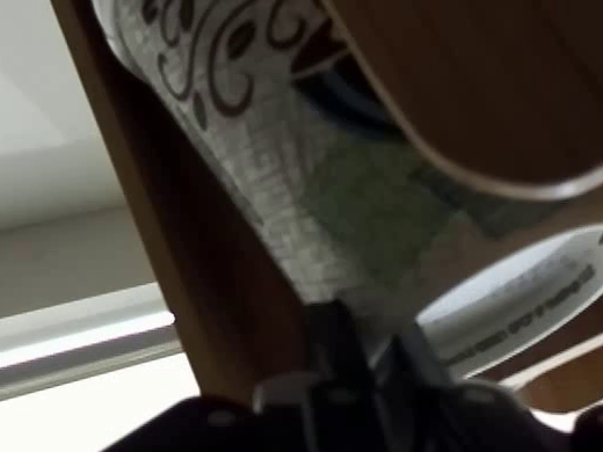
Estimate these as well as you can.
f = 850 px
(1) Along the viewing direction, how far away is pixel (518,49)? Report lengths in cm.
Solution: 13.1 cm.
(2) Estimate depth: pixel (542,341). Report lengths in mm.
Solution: 219 mm.
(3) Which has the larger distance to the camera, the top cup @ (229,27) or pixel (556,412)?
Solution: Pixel (556,412).
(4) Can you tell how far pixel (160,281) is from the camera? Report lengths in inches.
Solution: 8.6 in.
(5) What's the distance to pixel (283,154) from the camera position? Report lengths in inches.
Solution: 6.8 in.
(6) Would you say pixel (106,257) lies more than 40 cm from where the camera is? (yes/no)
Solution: Yes.
